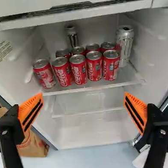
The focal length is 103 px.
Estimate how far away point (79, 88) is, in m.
0.363
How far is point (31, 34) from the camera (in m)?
0.383
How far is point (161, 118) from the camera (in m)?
0.115
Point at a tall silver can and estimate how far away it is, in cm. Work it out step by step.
Position in the image: (124, 45)
Endpoints: (125, 25), (125, 66)
Size in pixels = 66 - 25 = 41 px
Actual size: about 15.6 cm
Depth = focal length * actual size / size in pixels = 103 * 15.6 / 41 = 39.2 cm
